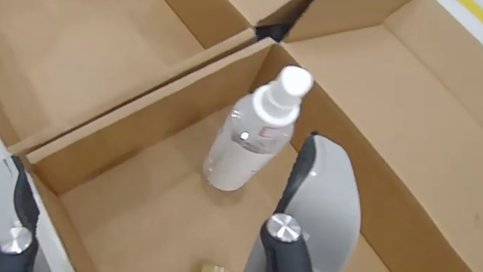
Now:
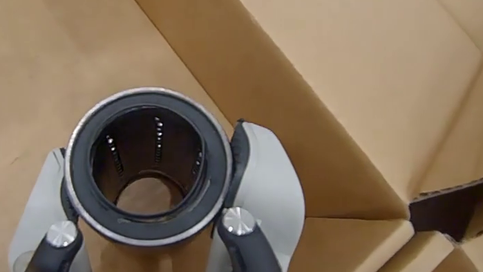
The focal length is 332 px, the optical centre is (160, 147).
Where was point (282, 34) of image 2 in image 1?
out of view
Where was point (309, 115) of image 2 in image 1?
[217, 2]
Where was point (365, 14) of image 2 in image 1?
out of view
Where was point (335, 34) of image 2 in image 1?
out of view
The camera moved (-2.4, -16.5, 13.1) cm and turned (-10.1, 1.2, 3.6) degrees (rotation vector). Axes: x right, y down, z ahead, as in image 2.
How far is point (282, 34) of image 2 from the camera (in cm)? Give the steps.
Match in image 1: out of view, so can't triangulate
Estimated depth ≈ 12.8 cm
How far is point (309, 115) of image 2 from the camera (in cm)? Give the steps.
Match in image 1: (217, 2)
Lens distortion: small
Corrected for the turn = (217, 2) rotated by (10.1, -1.2, -3.6) degrees = (203, -77)
Parallax in y = -77 - 115 = -192 px
Pixels from centre = -77 - 147 = -224 px
Depth = (focal length × move down - pixels from centre × move ahead) / parallax = (332 × (-16.5) - (-224) × 13.1) / (-192) = (-5478 - (-2934.4)) / (-192) = -2543.6 / (-192) = 13.2 cm
